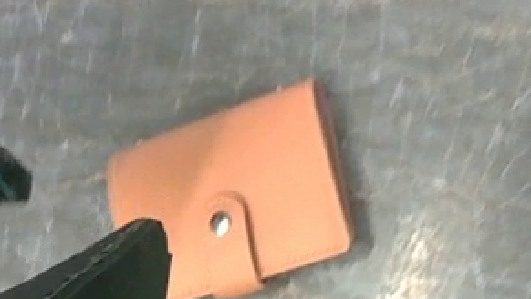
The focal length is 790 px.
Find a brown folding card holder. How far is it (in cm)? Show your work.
Position in the image: (230, 177)
Endpoints: (204, 119), (264, 280)
Apparent size = √((264 - 204)² + (280 - 119)²) = 172 px
Real size ≈ 7.6 cm
Depth = focal length · real size / apparent size = 790 · 7.6 / 172 = 34.9 cm
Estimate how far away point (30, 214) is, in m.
0.392
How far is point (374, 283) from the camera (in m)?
0.322
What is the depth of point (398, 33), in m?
0.344
